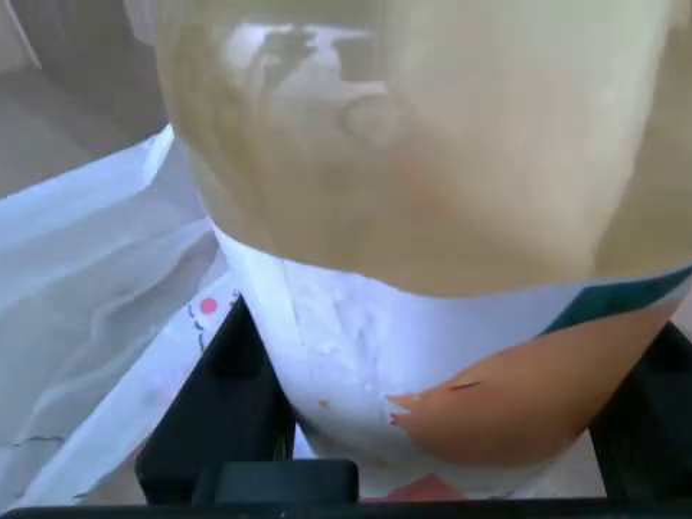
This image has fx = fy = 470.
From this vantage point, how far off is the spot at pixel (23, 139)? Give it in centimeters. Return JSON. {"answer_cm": 57.1}
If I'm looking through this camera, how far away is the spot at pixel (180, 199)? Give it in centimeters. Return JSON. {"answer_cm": 39.4}
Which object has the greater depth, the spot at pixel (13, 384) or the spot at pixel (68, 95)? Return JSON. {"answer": "spot at pixel (68, 95)"}
